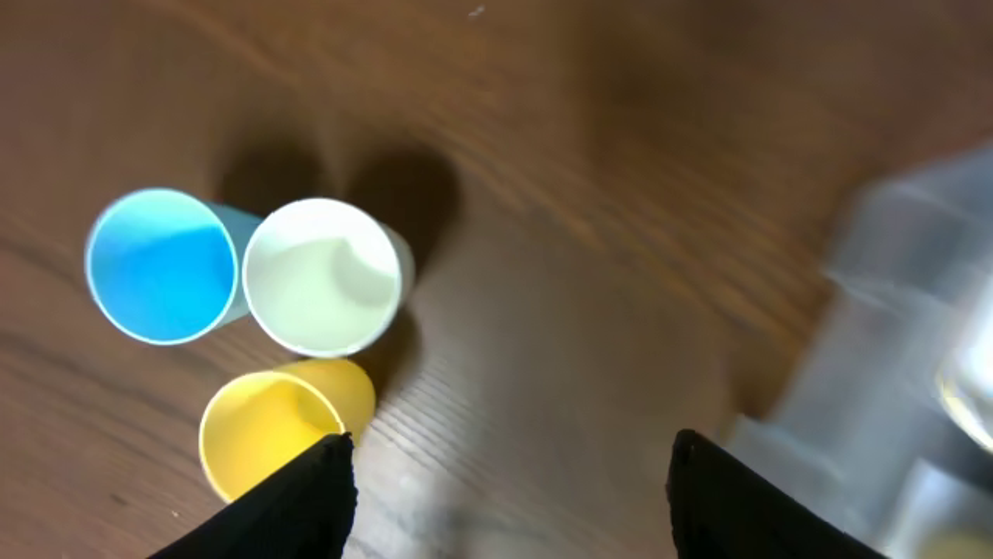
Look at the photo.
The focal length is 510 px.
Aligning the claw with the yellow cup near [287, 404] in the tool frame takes 13.5 centimetres to the left and 14.0 centimetres down.
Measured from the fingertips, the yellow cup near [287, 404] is 26.7 centimetres away.
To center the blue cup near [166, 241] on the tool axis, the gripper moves 19.2 centimetres to the left and 3.4 centimetres down.
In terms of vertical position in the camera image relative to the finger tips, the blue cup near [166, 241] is further up.
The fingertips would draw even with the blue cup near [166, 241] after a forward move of 19.8 centimetres.
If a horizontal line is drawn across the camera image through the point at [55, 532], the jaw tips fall above it.
